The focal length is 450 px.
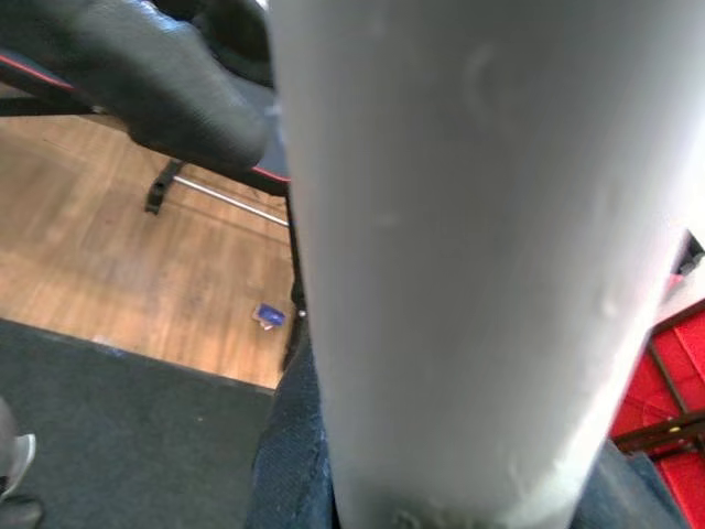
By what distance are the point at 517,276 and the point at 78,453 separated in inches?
32.91

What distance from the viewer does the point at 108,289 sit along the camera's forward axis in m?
0.891

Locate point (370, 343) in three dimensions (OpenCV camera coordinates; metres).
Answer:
(0.003, 0.013, 0.070)

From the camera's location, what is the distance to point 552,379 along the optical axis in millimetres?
68

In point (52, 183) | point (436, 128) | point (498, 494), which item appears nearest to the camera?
point (436, 128)

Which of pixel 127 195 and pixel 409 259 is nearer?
pixel 409 259

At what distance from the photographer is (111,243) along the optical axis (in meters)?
0.956

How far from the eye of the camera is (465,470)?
0.247ft

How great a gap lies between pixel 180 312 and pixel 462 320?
952mm

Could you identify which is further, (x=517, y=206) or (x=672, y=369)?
(x=672, y=369)

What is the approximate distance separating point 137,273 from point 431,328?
0.993m

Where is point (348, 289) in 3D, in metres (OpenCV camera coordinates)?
(0.000, 0.005, 0.069)

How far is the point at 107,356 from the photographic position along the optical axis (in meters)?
0.805

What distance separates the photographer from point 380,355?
7.0 cm

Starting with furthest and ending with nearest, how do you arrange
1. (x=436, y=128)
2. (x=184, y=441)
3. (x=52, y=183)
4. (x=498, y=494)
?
(x=52, y=183)
(x=184, y=441)
(x=498, y=494)
(x=436, y=128)

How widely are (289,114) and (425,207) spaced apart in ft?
0.083

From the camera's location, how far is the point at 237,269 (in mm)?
1067

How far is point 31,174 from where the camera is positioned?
0.969 metres

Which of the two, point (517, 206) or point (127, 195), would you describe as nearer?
point (517, 206)

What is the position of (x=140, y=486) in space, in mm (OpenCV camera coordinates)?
(-336, 363, 704)

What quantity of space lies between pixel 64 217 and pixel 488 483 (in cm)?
108.2

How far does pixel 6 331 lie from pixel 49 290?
10.3 centimetres

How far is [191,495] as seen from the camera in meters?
0.727
